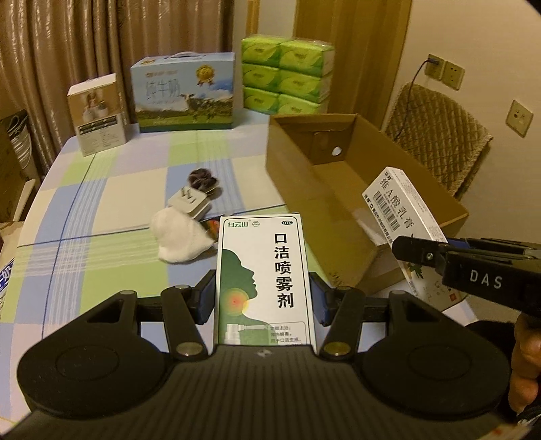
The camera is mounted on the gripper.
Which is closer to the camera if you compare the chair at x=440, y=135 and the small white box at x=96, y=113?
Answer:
small white box
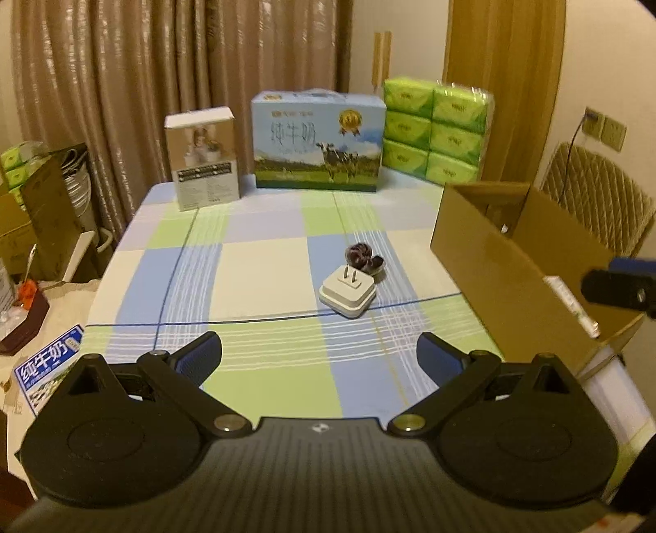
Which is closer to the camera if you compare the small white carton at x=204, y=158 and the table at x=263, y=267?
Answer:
table
